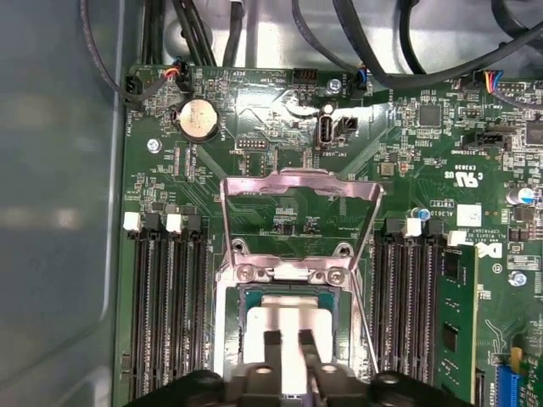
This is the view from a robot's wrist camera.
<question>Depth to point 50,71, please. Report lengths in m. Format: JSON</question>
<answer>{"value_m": 0.122}</answer>
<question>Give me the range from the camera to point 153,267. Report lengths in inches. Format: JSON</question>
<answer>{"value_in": 6.8}</answer>
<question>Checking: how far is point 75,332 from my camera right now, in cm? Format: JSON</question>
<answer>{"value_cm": 14.4}</answer>
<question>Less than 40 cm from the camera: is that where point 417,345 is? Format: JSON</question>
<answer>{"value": true}</answer>
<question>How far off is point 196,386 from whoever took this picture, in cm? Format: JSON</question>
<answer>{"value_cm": 9.7}</answer>
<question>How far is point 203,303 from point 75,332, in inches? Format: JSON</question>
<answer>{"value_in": 2.3}</answer>
